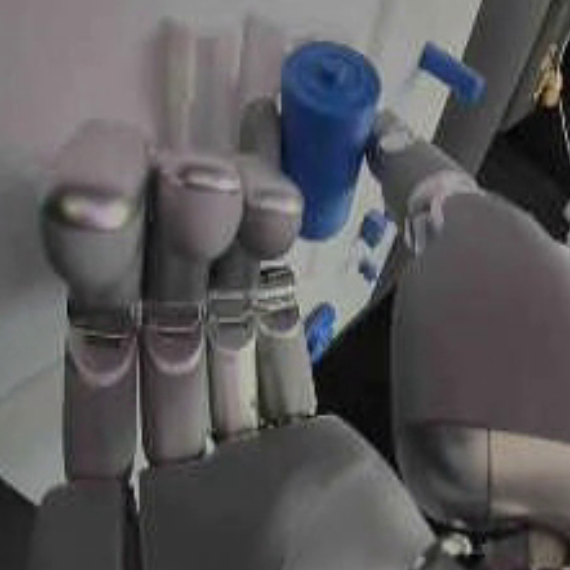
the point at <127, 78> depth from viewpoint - 9.3 centimeters
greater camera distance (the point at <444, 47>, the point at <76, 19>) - the point at <444, 47>
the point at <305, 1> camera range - 11.8 centimeters
